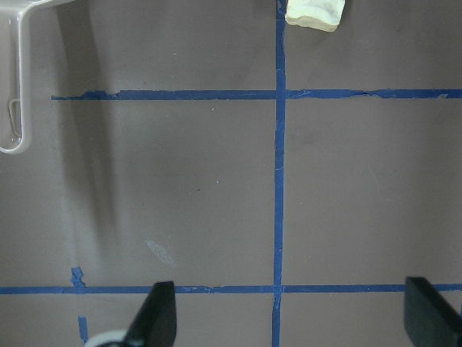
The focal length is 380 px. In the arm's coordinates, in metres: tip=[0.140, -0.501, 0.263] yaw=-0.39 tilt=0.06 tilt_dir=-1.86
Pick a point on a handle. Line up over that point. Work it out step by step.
Handle: pixel (15, 117)
Going straight down, the gripper lands at: (268, 161)
Gap right in the image ≈ -0.230 m
Gap up in the image ≈ 0.063 m
Image right, in the arm's axes = (cos(yaw), sin(yaw)) = (cos(-0.39), sin(-0.39)) = (0.925, -0.380)
Image up, in the arm's axes = (-sin(yaw), cos(yaw)) = (0.380, 0.925)
Move = gap right × image right + gap up × image up = -0.230 × (0.925, -0.380) + 0.063 × (0.380, 0.925) = (-0.189, 0.146) m
New position = tip + move = (0.140, -0.501) + (-0.189, 0.146) = (-0.049, -0.355) m
Length of the move = √((-0.189)² + 0.146²) = 0.239 m
Lined up already (within 0.02 m)? 0.239 ≥ 0.02, so no
